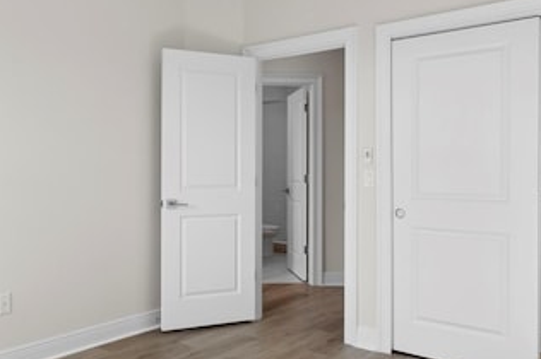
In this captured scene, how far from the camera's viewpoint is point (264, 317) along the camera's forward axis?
14.9ft

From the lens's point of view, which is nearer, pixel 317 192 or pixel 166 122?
pixel 166 122

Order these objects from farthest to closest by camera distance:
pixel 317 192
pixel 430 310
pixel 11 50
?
1. pixel 317 192
2. pixel 430 310
3. pixel 11 50

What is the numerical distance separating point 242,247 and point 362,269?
3.17 feet

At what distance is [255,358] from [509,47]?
95.6 inches

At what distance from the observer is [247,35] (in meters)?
4.41

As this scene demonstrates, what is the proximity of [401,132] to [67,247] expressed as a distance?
2.33 m

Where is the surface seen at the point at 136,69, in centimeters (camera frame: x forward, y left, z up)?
(396, 101, 83)

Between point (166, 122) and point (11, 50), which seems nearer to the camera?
point (11, 50)

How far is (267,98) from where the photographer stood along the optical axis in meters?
7.84

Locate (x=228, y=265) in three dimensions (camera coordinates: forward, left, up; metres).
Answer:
(4.31, 0.34, -0.67)

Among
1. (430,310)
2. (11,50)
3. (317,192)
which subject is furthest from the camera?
(317,192)

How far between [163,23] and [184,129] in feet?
2.89

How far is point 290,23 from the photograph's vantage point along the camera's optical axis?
416cm

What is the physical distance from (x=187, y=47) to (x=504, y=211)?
2.58m

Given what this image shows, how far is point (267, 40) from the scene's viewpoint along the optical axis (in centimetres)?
429

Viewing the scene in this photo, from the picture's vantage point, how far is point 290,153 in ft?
20.6

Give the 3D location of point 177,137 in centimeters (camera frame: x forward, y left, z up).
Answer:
(404, 71, 32)

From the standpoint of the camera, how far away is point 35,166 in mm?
3281

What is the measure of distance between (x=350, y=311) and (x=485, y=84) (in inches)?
68.1

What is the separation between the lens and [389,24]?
145 inches

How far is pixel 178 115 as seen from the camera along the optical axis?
4.04 meters
